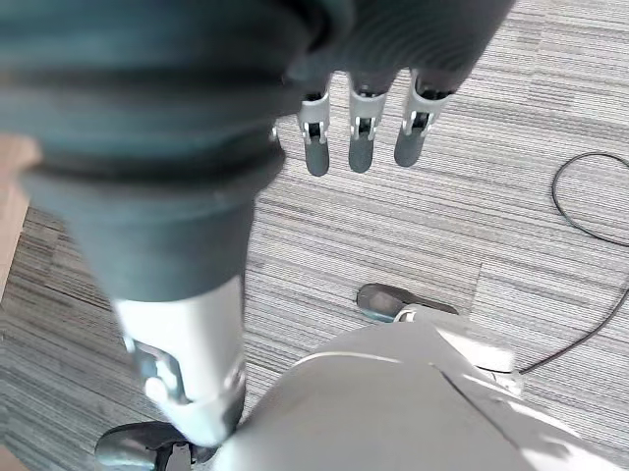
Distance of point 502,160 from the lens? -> It's about 54.4 centimetres away.
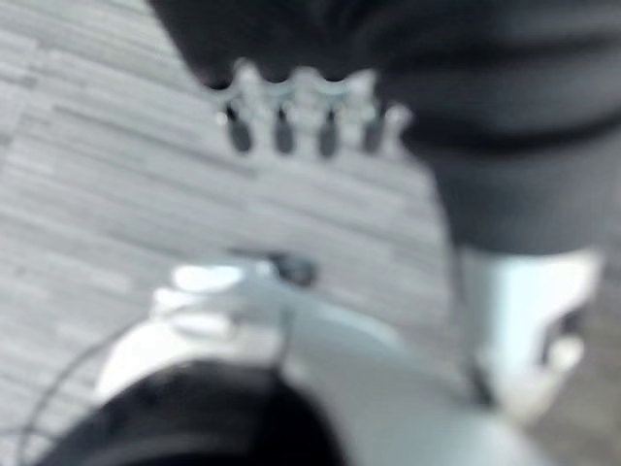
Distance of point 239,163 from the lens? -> It's about 57.3 centimetres away.
